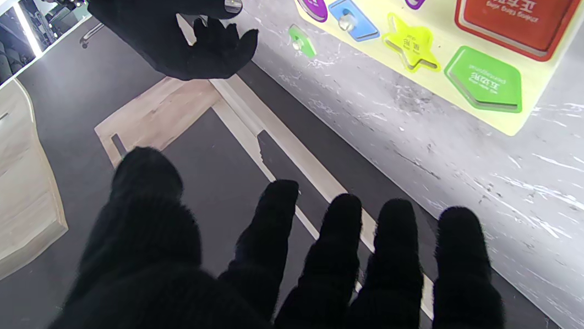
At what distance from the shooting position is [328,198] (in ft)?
1.852

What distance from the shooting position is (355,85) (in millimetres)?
349

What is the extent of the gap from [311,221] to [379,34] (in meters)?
0.391

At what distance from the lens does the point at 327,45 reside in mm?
326

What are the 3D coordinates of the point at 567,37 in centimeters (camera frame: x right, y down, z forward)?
(11.6, -5.3, 12.7)

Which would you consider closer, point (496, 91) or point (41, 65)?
point (496, 91)

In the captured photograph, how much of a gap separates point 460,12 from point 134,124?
0.776m

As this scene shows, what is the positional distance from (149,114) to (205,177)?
254 mm

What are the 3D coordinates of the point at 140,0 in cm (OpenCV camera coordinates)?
(-13.6, -14.6, 25.7)

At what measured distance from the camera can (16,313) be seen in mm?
659

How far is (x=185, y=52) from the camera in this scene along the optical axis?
0.291 m

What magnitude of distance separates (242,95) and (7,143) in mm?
735

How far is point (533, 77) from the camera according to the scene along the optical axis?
0.509 ft

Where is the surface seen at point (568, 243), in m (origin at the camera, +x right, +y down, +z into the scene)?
(0.219, 0.062, 0.246)

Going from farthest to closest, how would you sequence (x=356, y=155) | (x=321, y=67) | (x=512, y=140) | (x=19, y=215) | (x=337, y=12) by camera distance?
(x=19, y=215), (x=356, y=155), (x=321, y=67), (x=337, y=12), (x=512, y=140)

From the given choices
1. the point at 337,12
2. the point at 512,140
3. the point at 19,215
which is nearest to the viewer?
the point at 512,140

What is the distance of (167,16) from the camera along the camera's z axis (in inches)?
10.58

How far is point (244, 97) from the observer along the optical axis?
0.695m

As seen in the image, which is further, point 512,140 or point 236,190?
point 236,190

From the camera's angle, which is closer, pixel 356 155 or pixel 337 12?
pixel 337 12

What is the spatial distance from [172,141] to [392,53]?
601 mm

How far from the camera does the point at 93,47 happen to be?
908 millimetres

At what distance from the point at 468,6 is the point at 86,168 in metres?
0.862
